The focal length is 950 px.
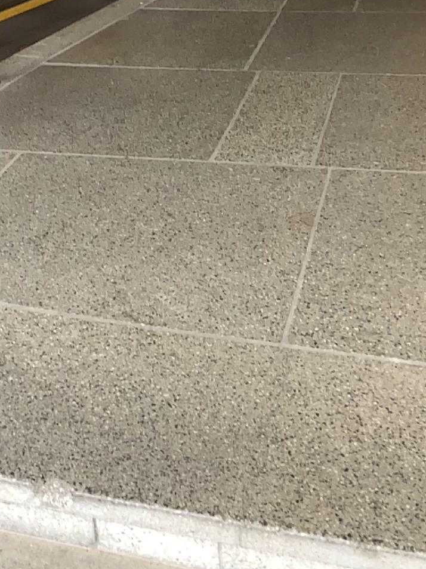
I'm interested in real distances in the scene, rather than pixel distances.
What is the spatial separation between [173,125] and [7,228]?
644 millimetres

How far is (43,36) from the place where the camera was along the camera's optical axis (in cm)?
311

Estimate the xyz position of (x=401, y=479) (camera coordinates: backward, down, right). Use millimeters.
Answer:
(-1282, 259, 251)

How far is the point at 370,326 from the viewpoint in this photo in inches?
62.8

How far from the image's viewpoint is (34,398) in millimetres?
1449

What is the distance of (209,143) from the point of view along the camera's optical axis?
7.60ft

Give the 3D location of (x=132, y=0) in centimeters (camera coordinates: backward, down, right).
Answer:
(-347, -105, -30)

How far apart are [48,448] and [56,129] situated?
125cm

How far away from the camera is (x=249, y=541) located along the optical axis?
1266 millimetres

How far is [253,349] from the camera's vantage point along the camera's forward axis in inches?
61.0

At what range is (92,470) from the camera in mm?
1318

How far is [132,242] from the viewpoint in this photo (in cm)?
189

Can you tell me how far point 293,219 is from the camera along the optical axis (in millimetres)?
1945

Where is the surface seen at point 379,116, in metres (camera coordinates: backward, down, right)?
(-2.43, -0.43, 0.43)
